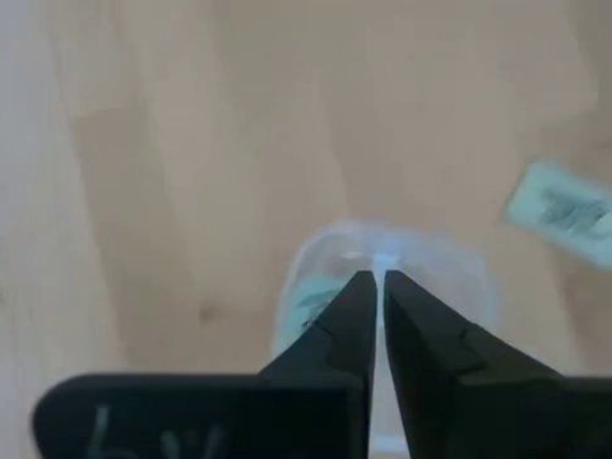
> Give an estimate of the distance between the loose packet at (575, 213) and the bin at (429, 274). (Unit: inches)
3.4
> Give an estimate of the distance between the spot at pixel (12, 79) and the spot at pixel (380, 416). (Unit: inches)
11.0
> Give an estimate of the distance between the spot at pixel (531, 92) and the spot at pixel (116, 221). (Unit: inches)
9.4
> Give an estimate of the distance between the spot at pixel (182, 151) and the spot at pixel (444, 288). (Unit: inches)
6.4
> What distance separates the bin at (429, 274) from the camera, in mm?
217
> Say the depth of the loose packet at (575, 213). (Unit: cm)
21.1
